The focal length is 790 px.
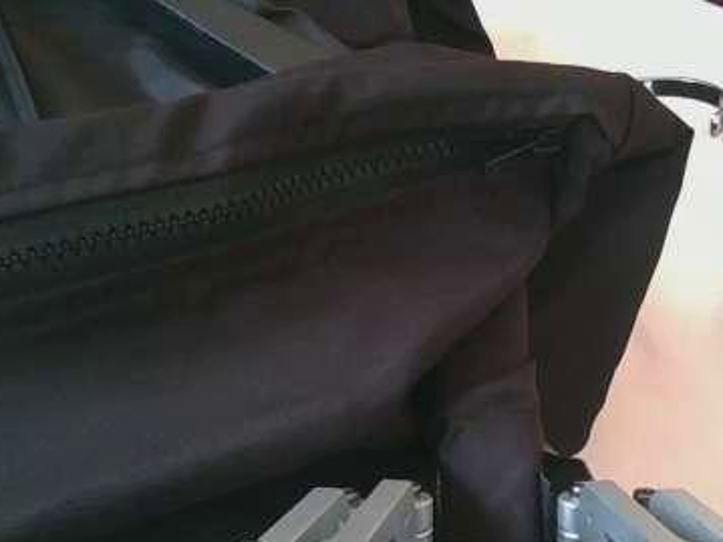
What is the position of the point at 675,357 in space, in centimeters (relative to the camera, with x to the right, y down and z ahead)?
(14.5, 4.0, 35.0)

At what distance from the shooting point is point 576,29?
1.922ft

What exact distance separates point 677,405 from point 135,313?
247mm

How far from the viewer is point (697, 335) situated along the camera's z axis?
0.363 meters

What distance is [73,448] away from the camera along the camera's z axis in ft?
0.543

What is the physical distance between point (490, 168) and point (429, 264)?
0.030m

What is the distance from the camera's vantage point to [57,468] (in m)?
0.163

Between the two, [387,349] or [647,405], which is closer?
[387,349]

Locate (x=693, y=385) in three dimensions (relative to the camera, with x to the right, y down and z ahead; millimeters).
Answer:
(150, 52, 342)

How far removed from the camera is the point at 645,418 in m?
0.319

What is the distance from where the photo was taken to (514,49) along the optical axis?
0.514m

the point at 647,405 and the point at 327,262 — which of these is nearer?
the point at 327,262

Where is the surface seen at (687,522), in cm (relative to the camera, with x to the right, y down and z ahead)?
(6.2, 4.8, 14.4)

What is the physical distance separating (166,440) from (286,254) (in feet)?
0.162

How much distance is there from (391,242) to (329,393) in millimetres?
42

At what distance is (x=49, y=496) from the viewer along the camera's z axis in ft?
0.523

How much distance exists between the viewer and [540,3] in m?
0.600

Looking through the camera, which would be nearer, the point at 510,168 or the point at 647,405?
the point at 510,168

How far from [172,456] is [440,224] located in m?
0.085

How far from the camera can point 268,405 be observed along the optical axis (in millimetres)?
178
